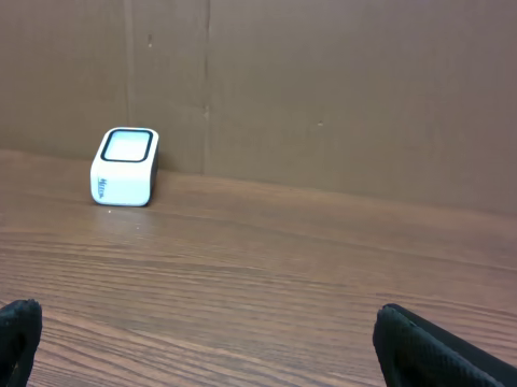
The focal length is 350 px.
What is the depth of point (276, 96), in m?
0.575
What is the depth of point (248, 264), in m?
0.417
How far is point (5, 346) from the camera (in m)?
0.081
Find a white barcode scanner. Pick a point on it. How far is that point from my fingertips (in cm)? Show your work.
Where the fingertips would meet: at (208, 320), depth: about 9.5 cm
White barcode scanner: at (124, 162), depth: about 52.7 cm
Ahead = object depth - fingertip depth = 52.7 - 9.5 = 43.2 cm
Right of the fingertips: about -12.7 cm
Down from the fingertips: about -7.9 cm
Total distance = sqrt(ahead^2 + right^2 + down^2) = sqrt(43.2^2 + (-12.7)^2 + (-7.9)^2) = 45.7 cm
